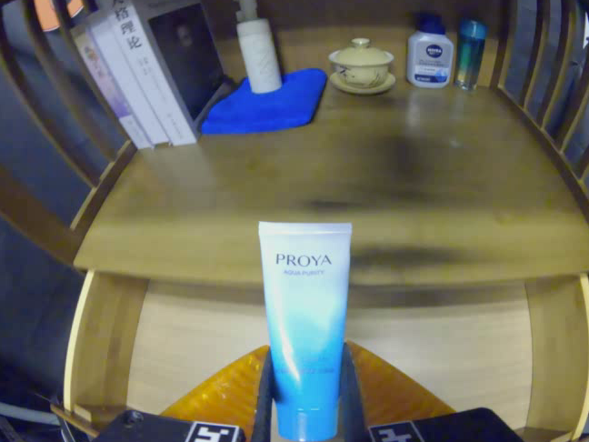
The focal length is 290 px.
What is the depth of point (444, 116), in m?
0.309
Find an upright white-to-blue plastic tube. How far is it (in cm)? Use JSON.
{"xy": [304, 324], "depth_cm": 11.6}
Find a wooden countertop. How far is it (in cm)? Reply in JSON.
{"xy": [358, 201], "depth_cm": 24.2}
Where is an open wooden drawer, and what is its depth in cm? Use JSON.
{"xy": [104, 346], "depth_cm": 23.1}
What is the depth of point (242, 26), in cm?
27.6
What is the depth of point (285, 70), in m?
0.387
